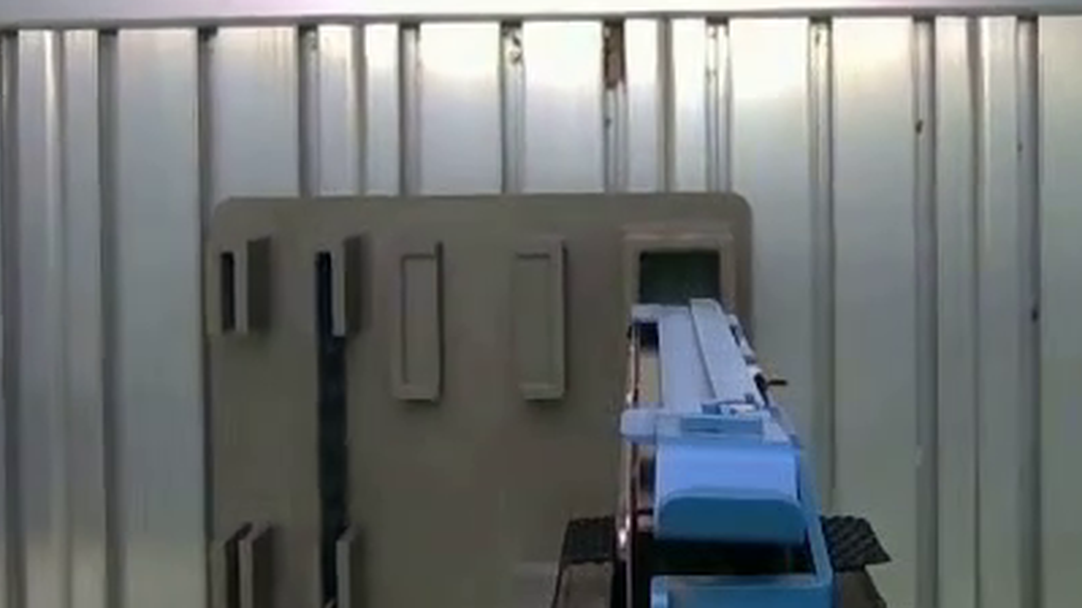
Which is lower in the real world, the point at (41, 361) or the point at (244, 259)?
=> point at (41, 361)
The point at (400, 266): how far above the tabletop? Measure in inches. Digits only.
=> 0.7
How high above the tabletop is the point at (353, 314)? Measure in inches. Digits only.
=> 0.9
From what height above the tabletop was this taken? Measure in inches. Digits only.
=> 16.4
